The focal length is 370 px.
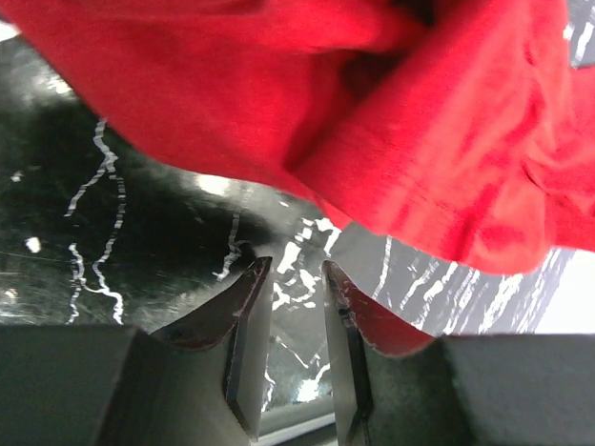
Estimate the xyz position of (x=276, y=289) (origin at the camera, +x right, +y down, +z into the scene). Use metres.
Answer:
(-0.009, 0.030, 0.166)

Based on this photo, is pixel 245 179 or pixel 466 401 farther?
pixel 245 179

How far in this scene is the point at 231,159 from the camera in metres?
0.119

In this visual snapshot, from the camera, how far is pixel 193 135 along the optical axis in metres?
0.109

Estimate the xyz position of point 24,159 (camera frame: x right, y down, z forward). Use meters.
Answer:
(-0.067, -0.016, 0.091)

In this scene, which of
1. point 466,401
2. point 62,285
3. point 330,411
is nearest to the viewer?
point 466,401

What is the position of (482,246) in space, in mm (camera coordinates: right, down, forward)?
(116, 15, 229)

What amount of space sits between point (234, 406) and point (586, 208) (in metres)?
0.346

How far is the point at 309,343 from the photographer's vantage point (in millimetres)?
197

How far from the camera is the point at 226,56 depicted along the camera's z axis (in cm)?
10.6

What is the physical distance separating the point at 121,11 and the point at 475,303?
1.177 ft

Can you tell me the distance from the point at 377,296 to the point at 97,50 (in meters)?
0.188

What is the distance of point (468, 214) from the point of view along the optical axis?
192 millimetres

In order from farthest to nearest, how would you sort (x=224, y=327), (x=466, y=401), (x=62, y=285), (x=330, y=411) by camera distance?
(x=330, y=411)
(x=62, y=285)
(x=224, y=327)
(x=466, y=401)

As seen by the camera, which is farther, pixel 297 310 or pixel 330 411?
pixel 330 411

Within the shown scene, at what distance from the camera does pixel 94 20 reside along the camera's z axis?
86mm

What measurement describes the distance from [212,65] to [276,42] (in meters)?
0.020

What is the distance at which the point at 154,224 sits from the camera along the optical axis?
119 mm

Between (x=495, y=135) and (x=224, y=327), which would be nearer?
(x=224, y=327)

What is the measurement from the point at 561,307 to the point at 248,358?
2.376 feet

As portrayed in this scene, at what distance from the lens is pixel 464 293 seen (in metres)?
0.323

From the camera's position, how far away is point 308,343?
197mm

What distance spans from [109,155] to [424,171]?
0.100 metres
